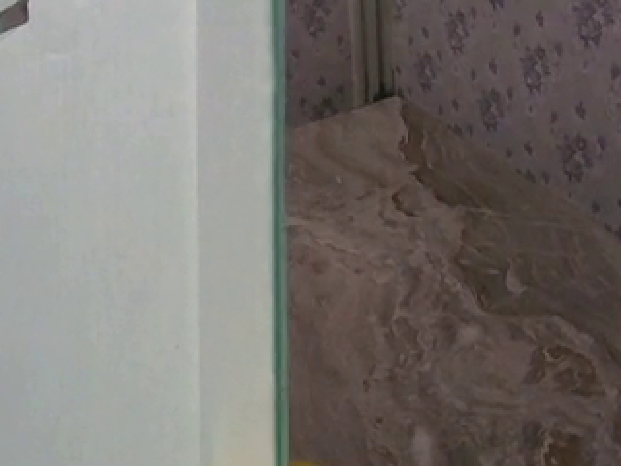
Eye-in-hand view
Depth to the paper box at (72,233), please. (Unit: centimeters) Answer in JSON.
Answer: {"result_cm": 13.3}
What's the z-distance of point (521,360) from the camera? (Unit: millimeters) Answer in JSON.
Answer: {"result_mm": 553}
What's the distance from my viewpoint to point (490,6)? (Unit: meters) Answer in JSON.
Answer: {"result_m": 0.731}
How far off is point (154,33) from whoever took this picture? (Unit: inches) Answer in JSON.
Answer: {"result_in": 4.5}
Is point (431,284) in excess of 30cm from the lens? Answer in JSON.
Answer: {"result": true}
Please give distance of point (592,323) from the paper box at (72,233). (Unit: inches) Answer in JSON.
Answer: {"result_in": 20.2}
